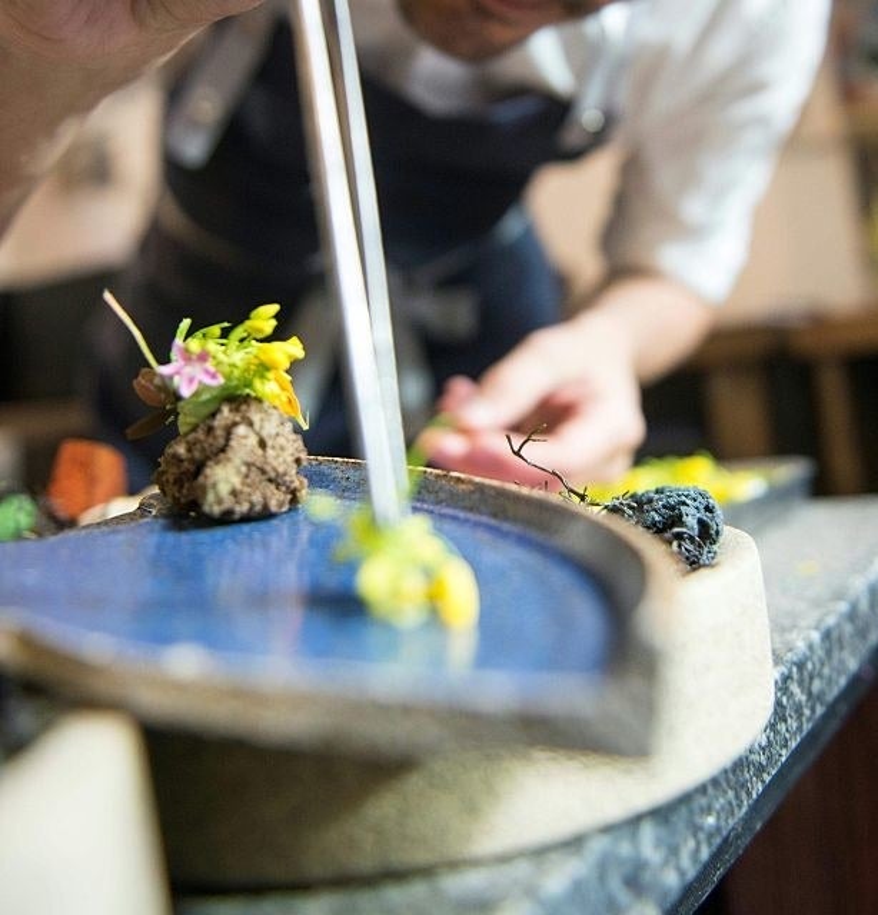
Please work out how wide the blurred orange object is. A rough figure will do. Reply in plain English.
The blurred orange object: about 4 cm.
